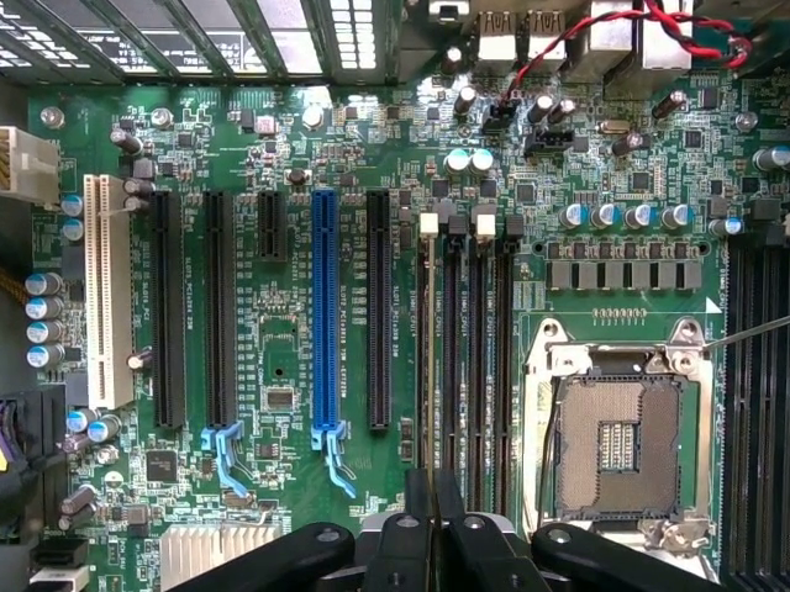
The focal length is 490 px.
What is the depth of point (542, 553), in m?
0.092
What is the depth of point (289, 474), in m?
0.194
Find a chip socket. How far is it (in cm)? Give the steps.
Pixel: (620, 444)
Edges: (618, 376), (618, 519)
Size in the image = 519 − 376 = 143 px
Real size ≈ 5.8 cm
Distance = focal length × real size / size in the image = 490 × 5.8 / 143 = 19.9 cm
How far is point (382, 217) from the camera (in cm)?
18.4
